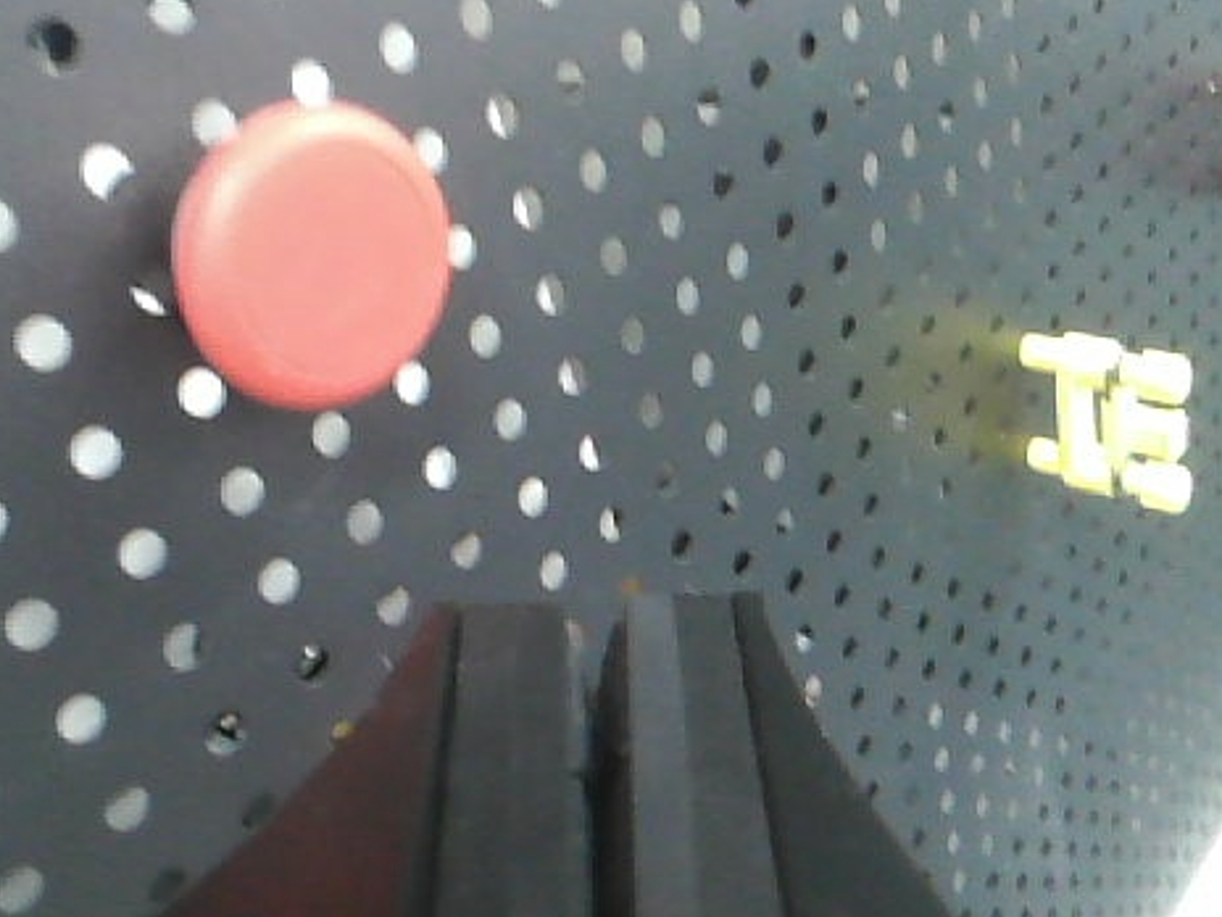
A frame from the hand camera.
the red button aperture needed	0.04m
